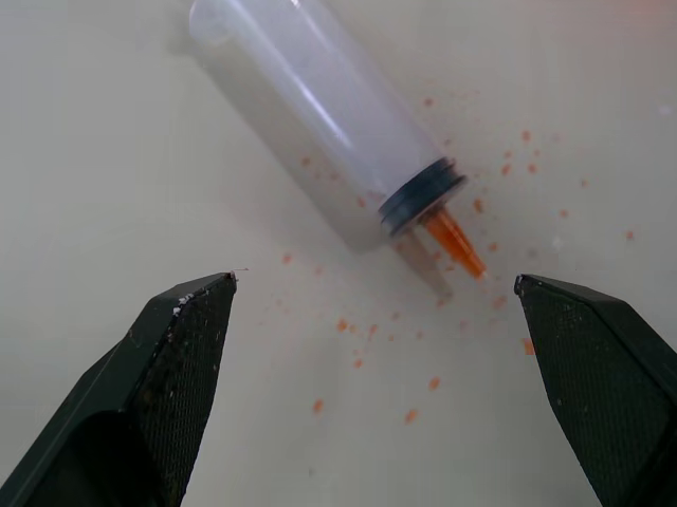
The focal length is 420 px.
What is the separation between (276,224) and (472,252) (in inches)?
2.97

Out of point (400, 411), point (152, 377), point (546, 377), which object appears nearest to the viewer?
point (152, 377)

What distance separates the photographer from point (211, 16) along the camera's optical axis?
166 mm

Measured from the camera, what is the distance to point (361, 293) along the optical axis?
0.153m

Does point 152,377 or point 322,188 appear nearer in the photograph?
point 152,377

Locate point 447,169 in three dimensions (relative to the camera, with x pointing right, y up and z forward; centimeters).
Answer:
(3.8, 3.0, 14.7)

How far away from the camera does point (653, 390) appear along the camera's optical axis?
0.060 m

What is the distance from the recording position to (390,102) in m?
0.154

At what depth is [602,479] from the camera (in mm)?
72

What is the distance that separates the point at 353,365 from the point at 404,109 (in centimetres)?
9.6

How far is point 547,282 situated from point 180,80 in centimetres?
15.4

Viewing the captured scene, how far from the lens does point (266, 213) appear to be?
159mm

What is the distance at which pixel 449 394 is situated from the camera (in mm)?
144

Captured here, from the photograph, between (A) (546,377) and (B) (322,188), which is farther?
(B) (322,188)

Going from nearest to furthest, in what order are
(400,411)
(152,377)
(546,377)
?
(152,377) < (546,377) < (400,411)

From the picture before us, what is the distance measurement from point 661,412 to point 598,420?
0.42 inches

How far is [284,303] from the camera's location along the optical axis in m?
0.150

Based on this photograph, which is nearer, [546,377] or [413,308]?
[546,377]

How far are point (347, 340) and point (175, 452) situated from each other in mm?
88

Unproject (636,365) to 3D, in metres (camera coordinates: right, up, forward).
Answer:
(0.044, -0.017, 0.062)

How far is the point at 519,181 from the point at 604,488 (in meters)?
0.123

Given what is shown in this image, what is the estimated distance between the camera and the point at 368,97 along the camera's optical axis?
152mm

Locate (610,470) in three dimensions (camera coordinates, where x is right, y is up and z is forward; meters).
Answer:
(0.045, -0.036, 0.068)
